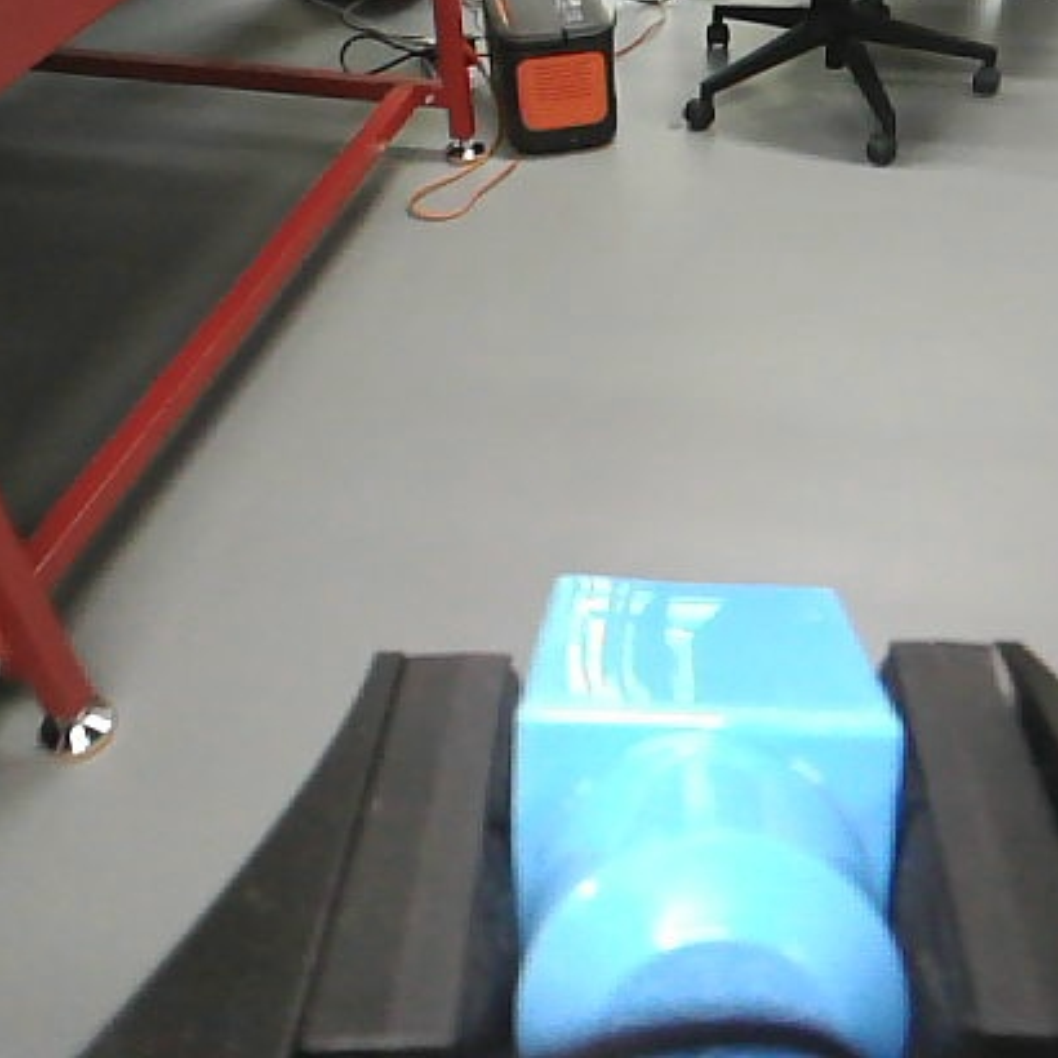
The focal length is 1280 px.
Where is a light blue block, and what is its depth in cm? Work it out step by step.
Location: (708, 728)
Edges: (514, 816), (896, 816)
Apparent size = 896 - 514 = 382 px
Real size ≈ 2.9 cm
Depth = focal length × real size / apparent size = 1280 × 2.9 / 382 = 9.7 cm
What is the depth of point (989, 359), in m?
1.937
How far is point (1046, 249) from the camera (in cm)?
216.8
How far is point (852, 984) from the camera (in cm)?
8.2
